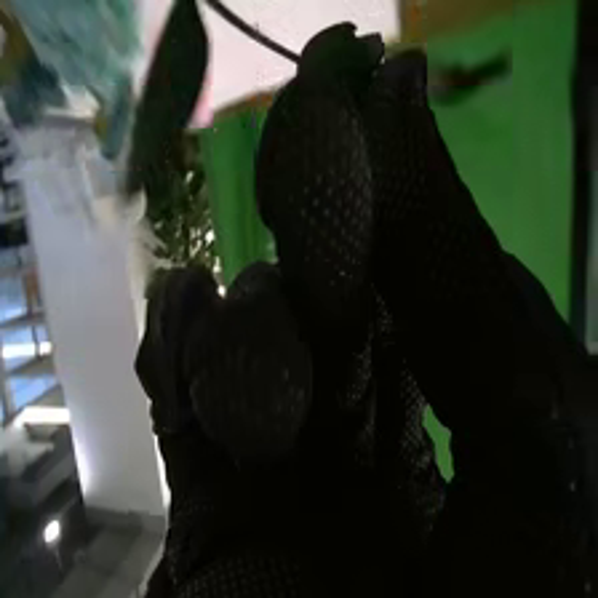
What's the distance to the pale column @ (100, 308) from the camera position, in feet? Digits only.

9.6

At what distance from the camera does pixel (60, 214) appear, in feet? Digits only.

9.4

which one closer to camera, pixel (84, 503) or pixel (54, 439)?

pixel (84, 503)

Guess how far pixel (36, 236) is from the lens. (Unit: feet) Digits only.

9.6

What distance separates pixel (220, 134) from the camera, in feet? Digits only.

4.4

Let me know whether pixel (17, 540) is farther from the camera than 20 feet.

no

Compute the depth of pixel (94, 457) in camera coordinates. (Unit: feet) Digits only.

10.5

